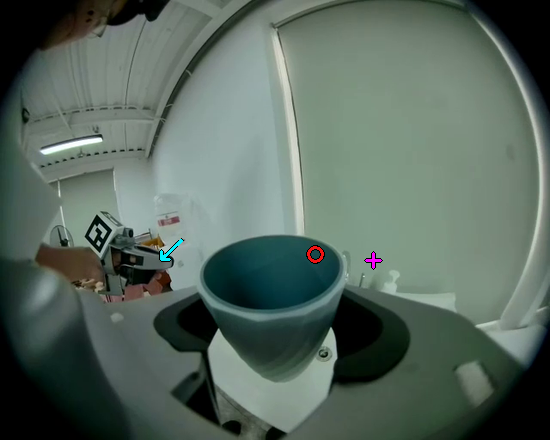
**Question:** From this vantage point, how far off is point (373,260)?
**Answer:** about 511 millimetres

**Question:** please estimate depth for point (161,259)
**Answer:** about 210 millimetres

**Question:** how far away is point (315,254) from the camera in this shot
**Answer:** about 86 millimetres

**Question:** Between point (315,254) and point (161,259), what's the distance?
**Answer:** about 293 millimetres

